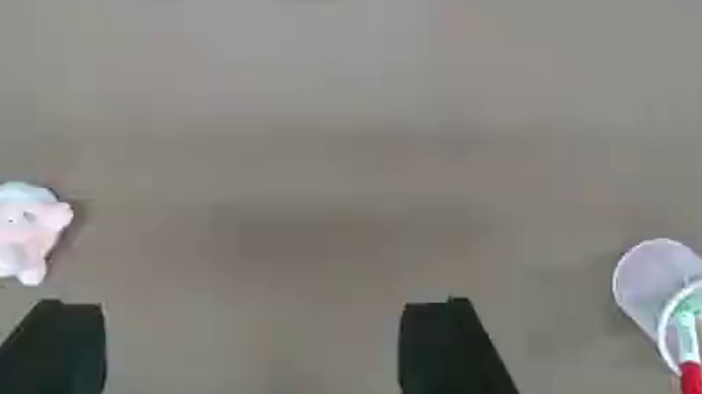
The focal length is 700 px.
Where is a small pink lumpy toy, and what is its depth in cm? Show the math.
Position in the image: (6, 233)
Edges: (6, 183), (10, 278)
Apparent size = sqrt((10 - 6)^2 + (278 - 183)^2) = 95 px
Actual size ≈ 8.0 cm
Depth = focal length * actual size / apparent size = 700 * 8.0 / 95 = 58.9 cm
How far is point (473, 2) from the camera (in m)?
0.595
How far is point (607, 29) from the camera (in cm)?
59.7
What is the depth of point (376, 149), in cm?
61.4
